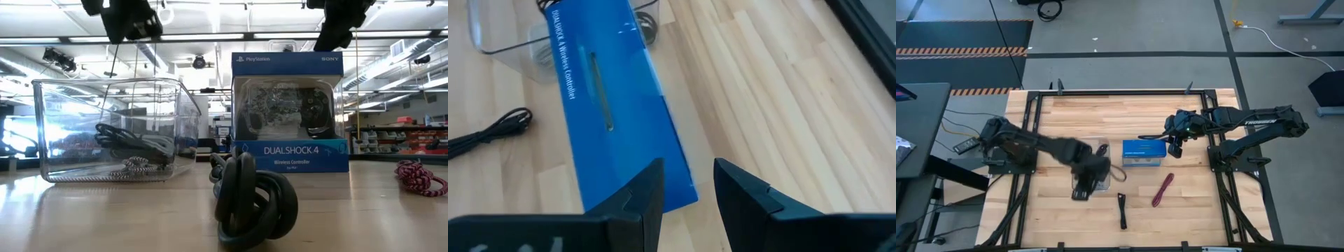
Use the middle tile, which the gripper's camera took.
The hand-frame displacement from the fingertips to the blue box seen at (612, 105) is 4.7 cm left, 1.9 cm up and 4.2 cm forward.
